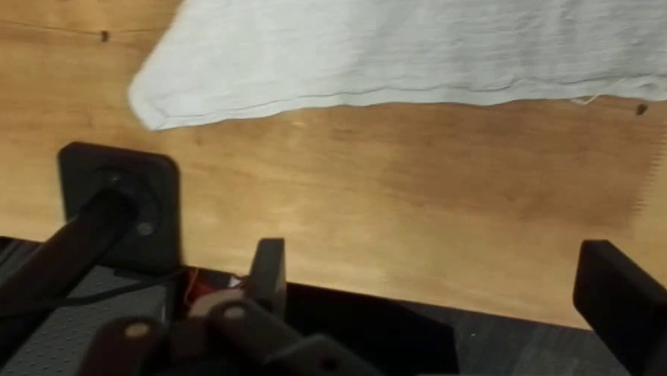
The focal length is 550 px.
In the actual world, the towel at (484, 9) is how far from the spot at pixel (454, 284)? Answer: Approximately 16.9 cm
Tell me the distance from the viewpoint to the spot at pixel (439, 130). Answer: Approximately 30.9 cm
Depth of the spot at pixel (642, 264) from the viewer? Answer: Approximately 32.8 cm
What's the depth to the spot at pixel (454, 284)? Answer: Approximately 34.9 cm
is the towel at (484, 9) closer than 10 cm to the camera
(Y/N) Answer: N
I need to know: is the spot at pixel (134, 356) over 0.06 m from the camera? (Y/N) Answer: Y
